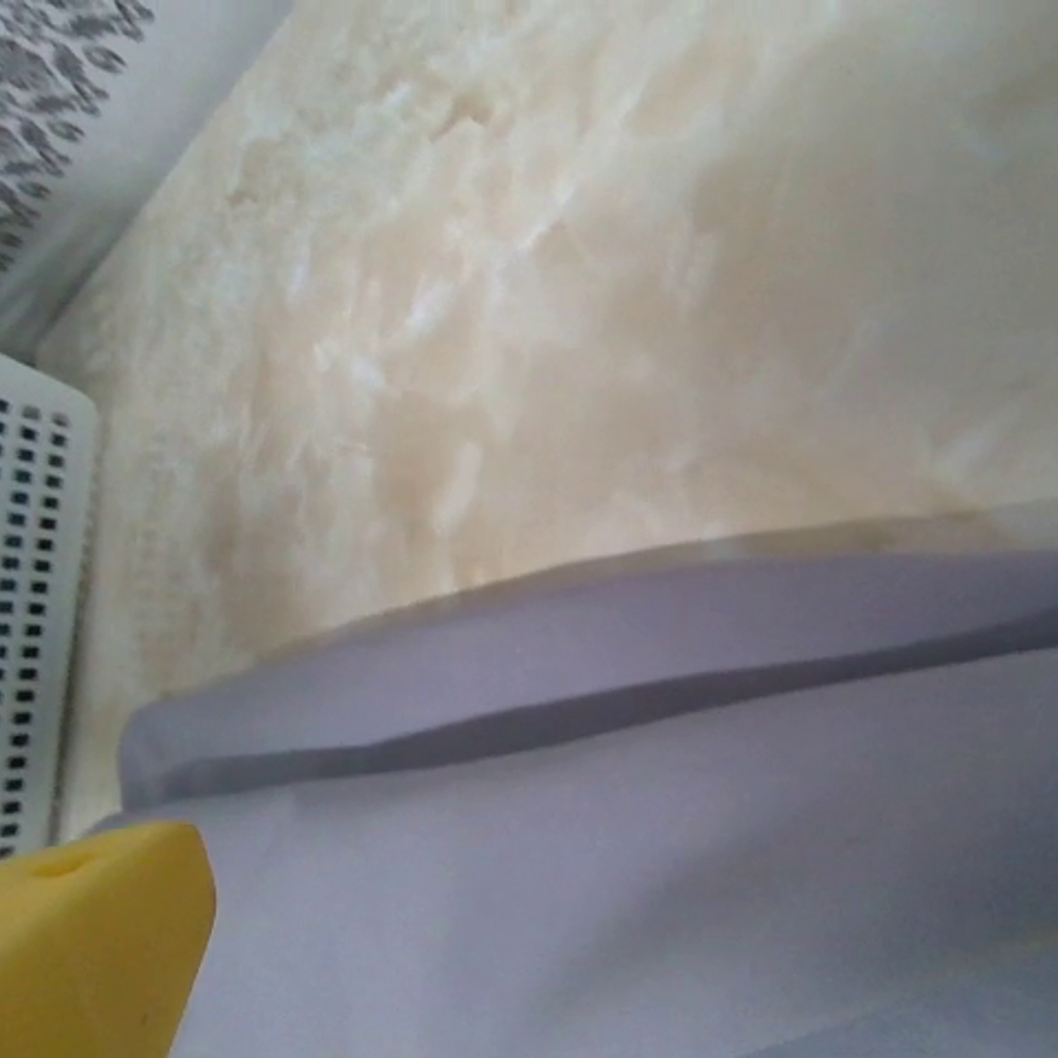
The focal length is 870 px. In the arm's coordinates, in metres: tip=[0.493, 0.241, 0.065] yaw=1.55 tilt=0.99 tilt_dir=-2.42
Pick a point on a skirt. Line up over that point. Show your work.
Skirt: pixel (763, 816)
Spot straight below the gripper: (853, 829)
Error right in the picture ≈ -0.016 m
Error up in the picture ≈ 0.001 m
Picture right, in the arm's axes = (cos(yaw), sin(yaw)) = (cos(1.55), sin(1.55)) = (0.021, 1.000)
Picture up, in the arm's axes = (-sin(yaw), cos(yaw)) = (-1.000, 0.021)
Move = error right × picture right + error up × picture up = -0.016 × (0.021, 1.000) + 0.001 × (-1.000, 0.021) = (-0.001, -0.016) m
New position = tip + move = (0.493, 0.241) + (-0.001, -0.016) = (0.492, 0.225) m
Length of the move = √((-0.001)² + (-0.016)²) = 0.016 m
Lined up before the move (within 0.02 m)? 0.016 < 0.02, so yes
